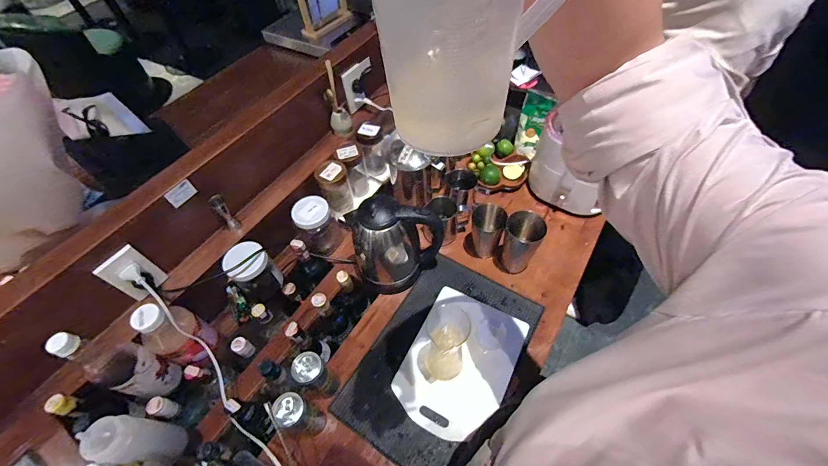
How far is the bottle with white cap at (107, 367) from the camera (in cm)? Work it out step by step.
Opposite edges: (44, 344), (180, 384)
Physical size ≈ 24.7 cm
Size in the image = √((180 − 44)² + (384 − 344)²) = 142 px
Focal length ≈ 350 px
Depth = focal length × physical size / size in the image = 350 × 24.7 / 142 = 60.9 cm
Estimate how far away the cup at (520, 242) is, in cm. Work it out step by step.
Opposite edges: (534, 212), (505, 271)
Physical size ≈ 15.3 cm
Size in the image = √((534 − 505)² + (271 − 212)²) = 66 px
Depth = focal length × physical size / size in the image = 350 × 15.3 / 66 = 81.1 cm
